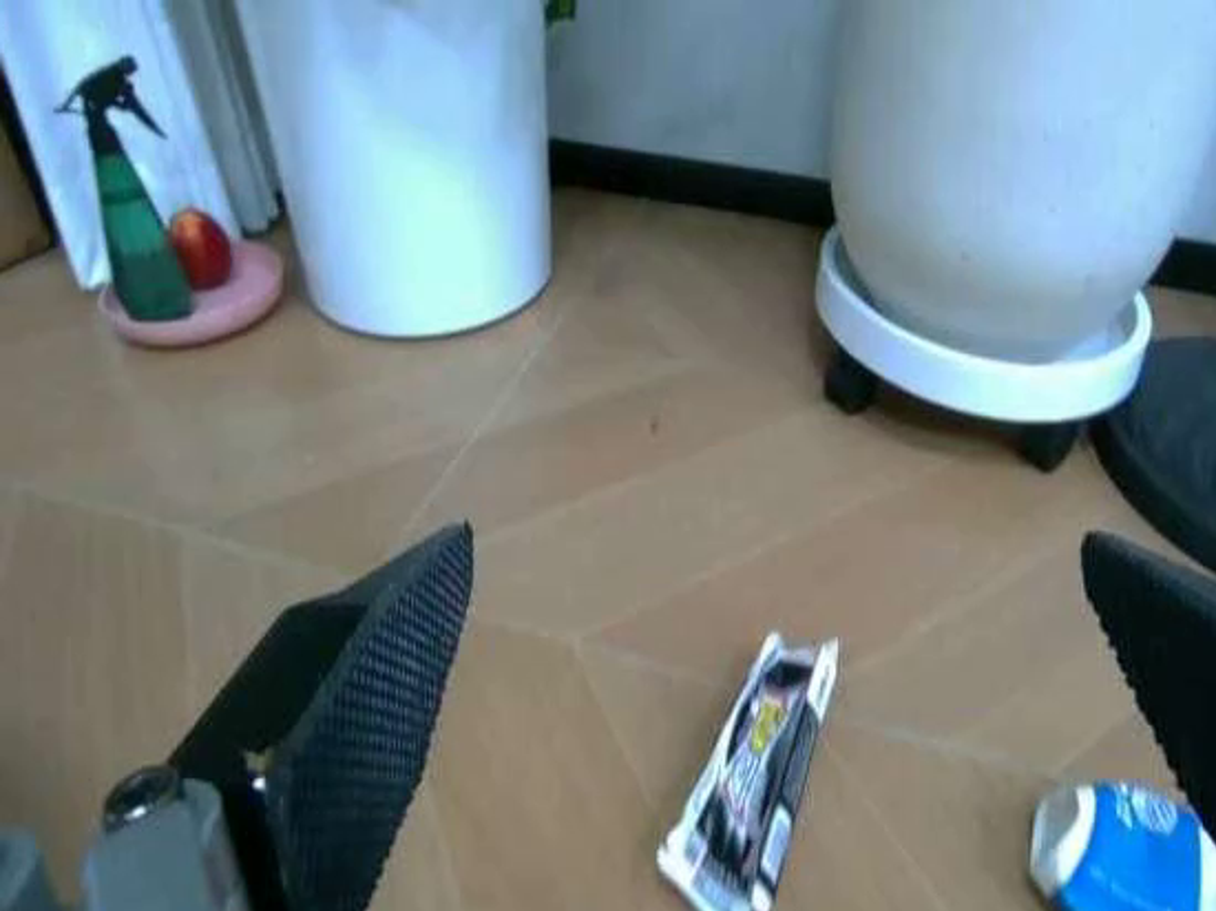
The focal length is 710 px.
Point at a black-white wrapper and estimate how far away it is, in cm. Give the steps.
Location: (755, 777)
Edges: (704, 767), (804, 796)
Span in pixels = sqrt((804 - 704)^2 + (796 - 767)^2) = 104 px
True span ≈ 7.4 cm
Depth = focal length * true span / span in pixels = 710 * 7.4 / 104 = 50.5 cm
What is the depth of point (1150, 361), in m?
0.87
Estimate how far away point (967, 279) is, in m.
0.71
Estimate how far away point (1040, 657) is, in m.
0.63
